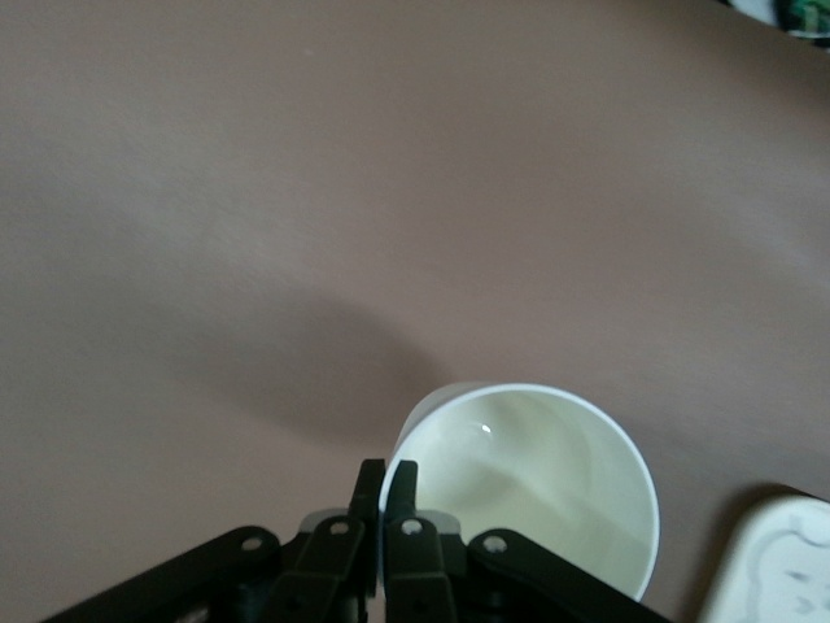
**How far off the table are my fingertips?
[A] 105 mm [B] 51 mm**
A

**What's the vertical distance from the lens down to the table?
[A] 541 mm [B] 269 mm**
B

